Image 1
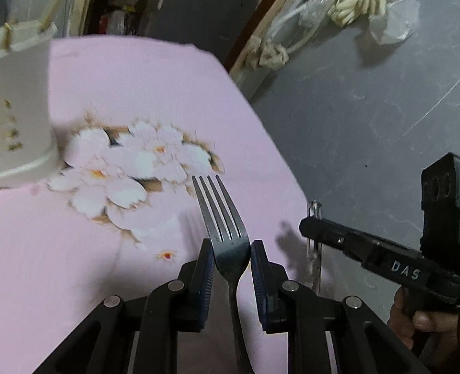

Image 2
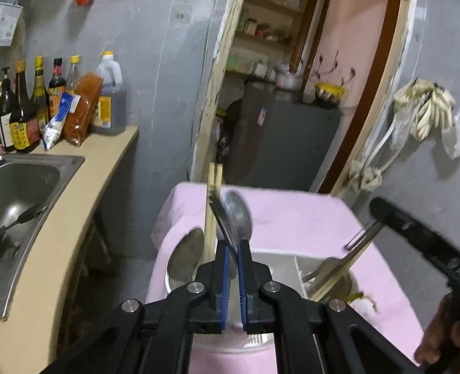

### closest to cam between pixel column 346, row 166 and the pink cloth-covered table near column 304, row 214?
the pink cloth-covered table near column 304, row 214

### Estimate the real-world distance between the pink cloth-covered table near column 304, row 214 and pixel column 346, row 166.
62.0 centimetres

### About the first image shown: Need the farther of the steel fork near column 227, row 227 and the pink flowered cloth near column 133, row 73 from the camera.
the pink flowered cloth

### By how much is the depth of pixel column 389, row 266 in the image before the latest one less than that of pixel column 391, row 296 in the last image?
20.7 centimetres

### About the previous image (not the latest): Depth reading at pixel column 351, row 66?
54.3 centimetres

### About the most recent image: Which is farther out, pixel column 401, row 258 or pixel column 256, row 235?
pixel column 401, row 258

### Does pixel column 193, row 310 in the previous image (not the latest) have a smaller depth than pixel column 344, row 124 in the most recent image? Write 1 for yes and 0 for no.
1

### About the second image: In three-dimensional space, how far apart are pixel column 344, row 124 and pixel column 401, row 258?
86.0 centimetres

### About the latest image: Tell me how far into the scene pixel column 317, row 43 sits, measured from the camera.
139.3 centimetres

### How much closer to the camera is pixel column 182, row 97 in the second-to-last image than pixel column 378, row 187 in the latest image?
56.4 centimetres

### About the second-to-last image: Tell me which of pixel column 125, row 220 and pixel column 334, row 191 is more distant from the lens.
pixel column 334, row 191

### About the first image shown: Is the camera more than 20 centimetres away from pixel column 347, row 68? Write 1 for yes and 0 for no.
1

